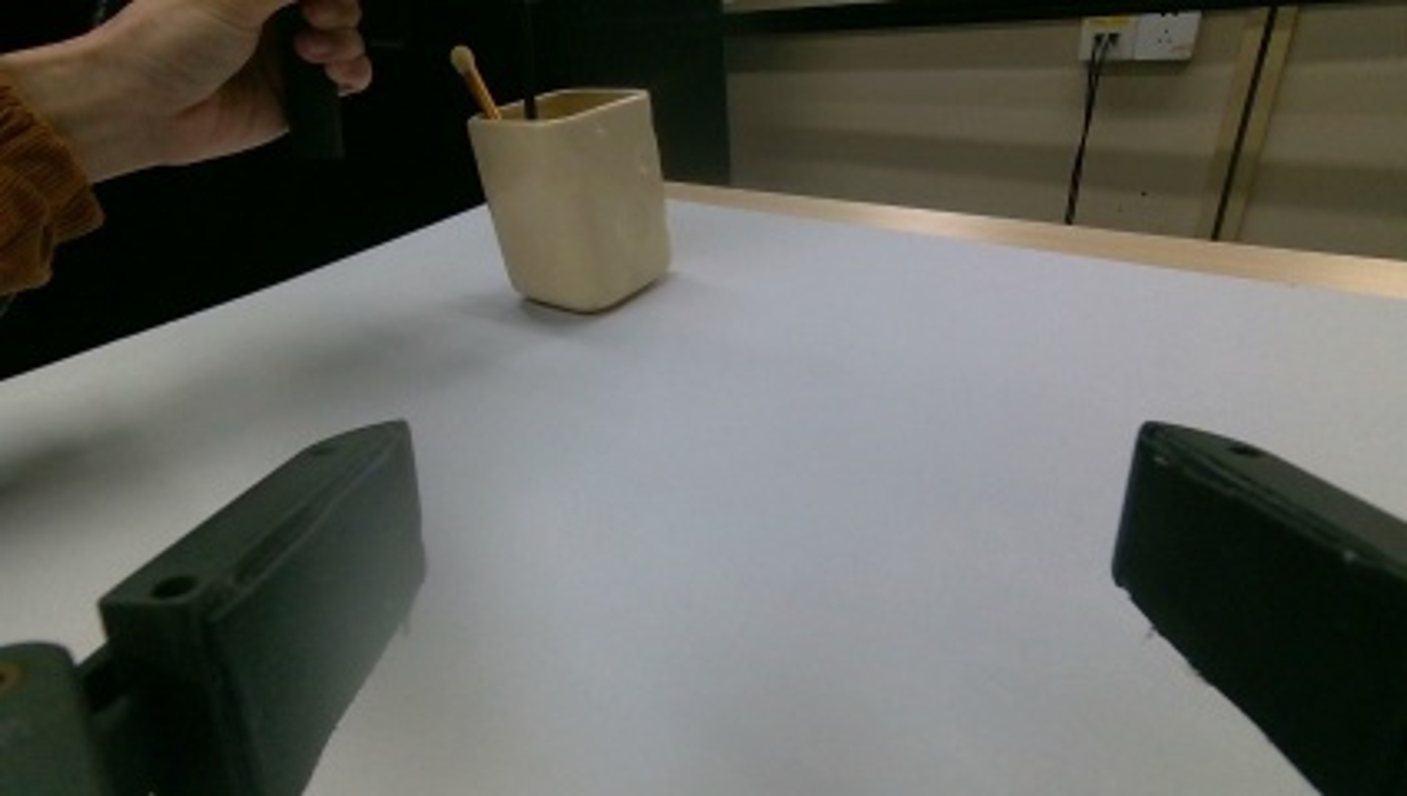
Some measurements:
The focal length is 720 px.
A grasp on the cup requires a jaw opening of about 3.9 inches.
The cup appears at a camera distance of 15.0 inches.
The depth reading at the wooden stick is 15.7 inches.
